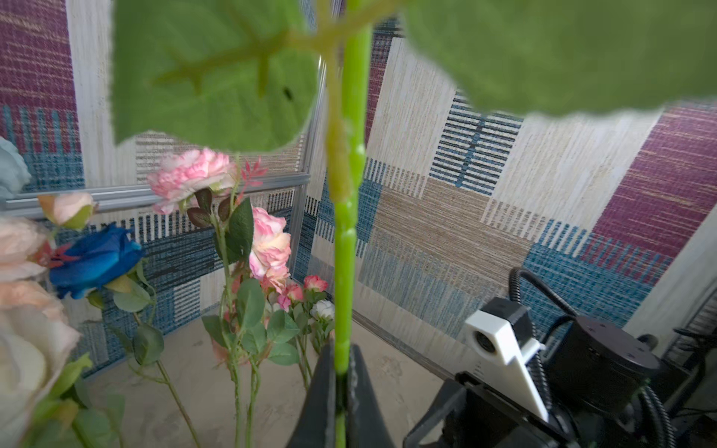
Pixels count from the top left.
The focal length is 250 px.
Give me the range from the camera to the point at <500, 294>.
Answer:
Somewhere near 25.7 inches.
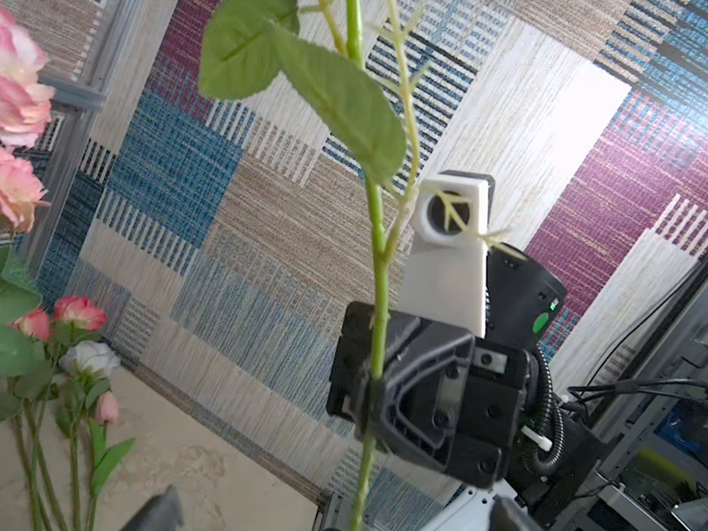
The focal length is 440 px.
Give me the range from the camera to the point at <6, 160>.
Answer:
Somewhere near 9.4 inches.
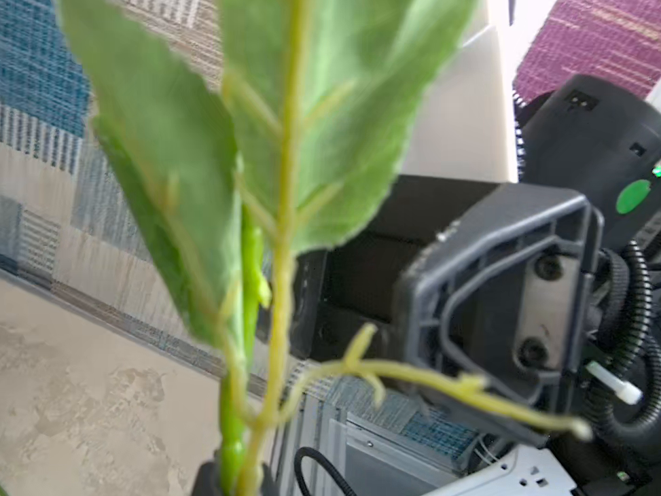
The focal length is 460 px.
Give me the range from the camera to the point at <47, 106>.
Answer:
Somewhere near 22.8 inches.
